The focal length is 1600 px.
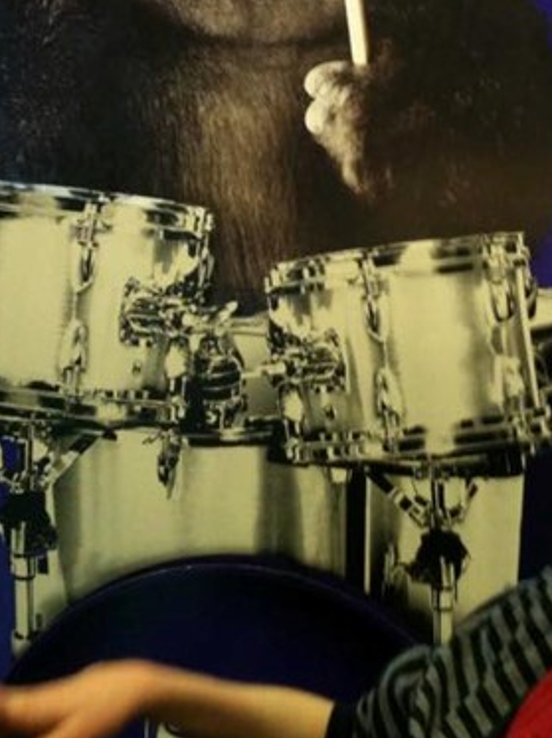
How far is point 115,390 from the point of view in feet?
5.71

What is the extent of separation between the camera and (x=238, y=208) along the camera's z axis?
1.70 m

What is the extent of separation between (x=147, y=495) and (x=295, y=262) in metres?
0.30

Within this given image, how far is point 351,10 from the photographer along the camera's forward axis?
1650 mm

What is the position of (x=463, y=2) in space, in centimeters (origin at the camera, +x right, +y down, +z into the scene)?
(19, -38, 163)

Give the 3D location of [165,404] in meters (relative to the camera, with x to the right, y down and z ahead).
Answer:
(-0.12, 0.04, 1.74)

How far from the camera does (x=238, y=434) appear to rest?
1726mm

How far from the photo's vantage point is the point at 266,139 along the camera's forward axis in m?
1.69

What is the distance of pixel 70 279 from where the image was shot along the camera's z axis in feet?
5.67

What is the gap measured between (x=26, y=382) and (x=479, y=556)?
1.71 feet

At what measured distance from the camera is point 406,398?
1.66 metres

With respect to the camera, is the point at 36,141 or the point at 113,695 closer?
the point at 113,695

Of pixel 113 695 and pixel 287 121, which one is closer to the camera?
pixel 113 695

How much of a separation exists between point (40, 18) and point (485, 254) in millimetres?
550

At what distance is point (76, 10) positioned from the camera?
1722 millimetres

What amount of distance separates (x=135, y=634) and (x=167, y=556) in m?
0.09

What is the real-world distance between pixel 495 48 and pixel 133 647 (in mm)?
751

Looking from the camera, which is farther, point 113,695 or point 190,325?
point 190,325

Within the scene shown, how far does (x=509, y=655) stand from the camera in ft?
3.51

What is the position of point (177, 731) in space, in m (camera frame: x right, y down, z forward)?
(-0.07, 0.26, 1.20)

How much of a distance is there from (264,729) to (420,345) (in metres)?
0.58
